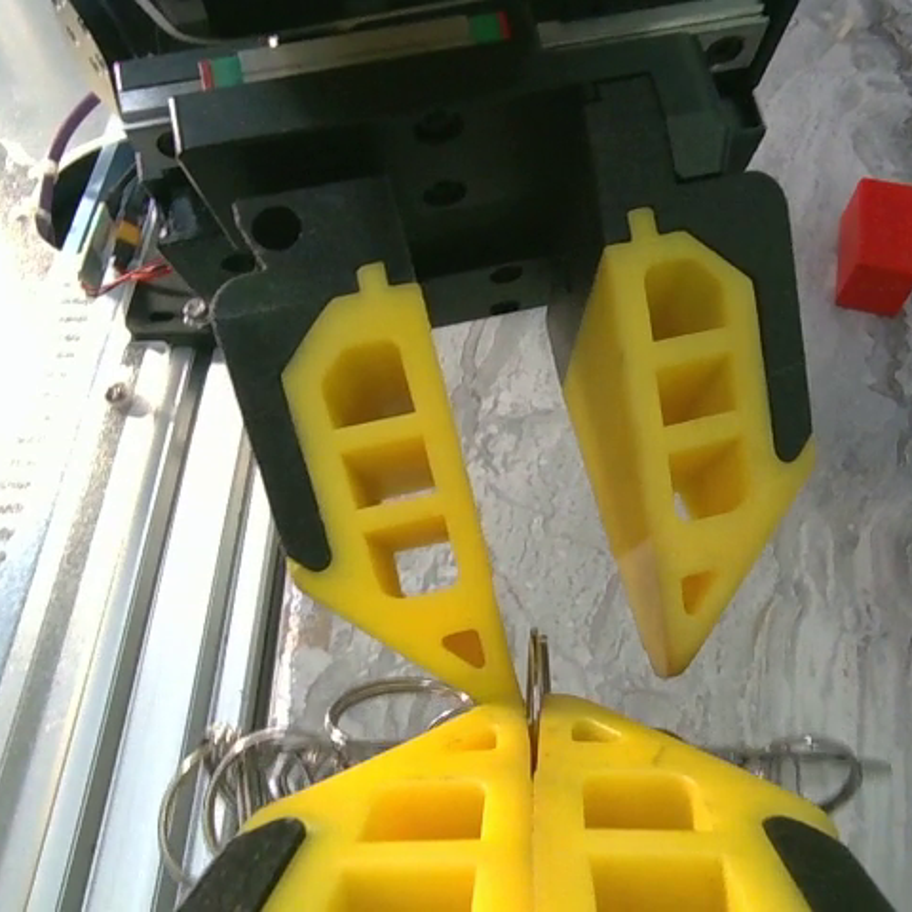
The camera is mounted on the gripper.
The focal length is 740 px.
Operator: By how much, and which way, is the red block off to the side of the gripper?
Robot: Right 16 cm
Operator: Let me know the depth of the red block.
Robot: 34 cm
